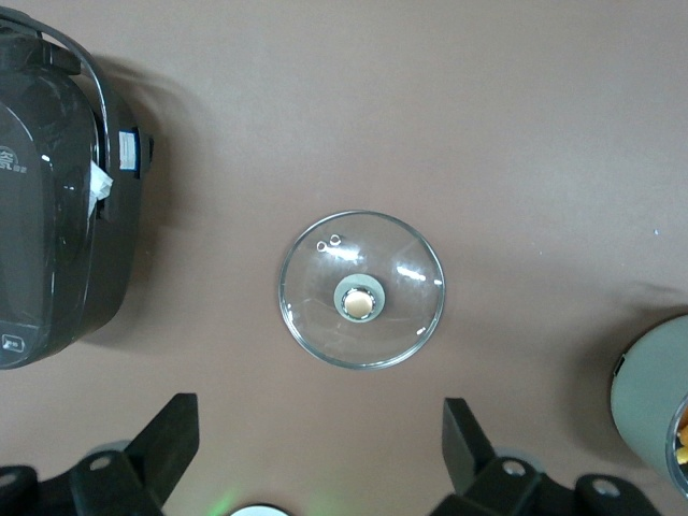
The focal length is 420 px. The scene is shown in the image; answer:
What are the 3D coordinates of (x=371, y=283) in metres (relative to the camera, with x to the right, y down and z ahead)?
(0.033, 0.028, 0.573)

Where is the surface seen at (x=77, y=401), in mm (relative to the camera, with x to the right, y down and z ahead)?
(-441, 227, 675)

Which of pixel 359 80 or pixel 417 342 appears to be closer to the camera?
pixel 359 80

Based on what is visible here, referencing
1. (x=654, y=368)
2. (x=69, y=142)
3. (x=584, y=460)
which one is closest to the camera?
(x=69, y=142)

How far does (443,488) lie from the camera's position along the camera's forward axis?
0.672 metres

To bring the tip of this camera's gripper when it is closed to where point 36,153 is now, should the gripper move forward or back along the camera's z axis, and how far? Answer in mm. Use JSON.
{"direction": "forward", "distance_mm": 244}

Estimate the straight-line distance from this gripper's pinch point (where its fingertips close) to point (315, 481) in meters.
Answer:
0.598

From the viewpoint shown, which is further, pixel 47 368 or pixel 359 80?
pixel 47 368

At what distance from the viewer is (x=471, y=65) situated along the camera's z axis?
548 millimetres

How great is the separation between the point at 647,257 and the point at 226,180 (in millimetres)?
609

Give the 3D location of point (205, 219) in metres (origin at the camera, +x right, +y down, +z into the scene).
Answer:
(-0.206, -0.062, 0.607)

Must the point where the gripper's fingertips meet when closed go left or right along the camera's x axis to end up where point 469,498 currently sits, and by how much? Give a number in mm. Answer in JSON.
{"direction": "right", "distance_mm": 36}

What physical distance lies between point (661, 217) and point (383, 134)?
40.4cm

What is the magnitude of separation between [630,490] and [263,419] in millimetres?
634

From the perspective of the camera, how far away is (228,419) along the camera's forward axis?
66.9 cm

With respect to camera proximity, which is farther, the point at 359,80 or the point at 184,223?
the point at 184,223

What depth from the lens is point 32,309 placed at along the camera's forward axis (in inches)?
17.35

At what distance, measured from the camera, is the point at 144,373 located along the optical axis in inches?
25.99

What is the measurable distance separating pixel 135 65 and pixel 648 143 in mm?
705

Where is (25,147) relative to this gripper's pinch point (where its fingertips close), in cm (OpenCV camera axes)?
(-30.6, -17.5, 24.1)

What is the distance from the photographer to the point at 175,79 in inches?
22.38

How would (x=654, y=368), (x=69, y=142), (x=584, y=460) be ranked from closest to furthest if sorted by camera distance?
(x=69, y=142)
(x=654, y=368)
(x=584, y=460)

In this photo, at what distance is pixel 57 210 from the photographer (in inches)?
16.76

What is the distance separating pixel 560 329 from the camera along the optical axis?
612mm

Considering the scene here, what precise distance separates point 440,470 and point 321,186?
0.485 m

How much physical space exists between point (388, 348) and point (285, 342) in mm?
157

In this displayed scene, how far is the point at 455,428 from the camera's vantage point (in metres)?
0.133
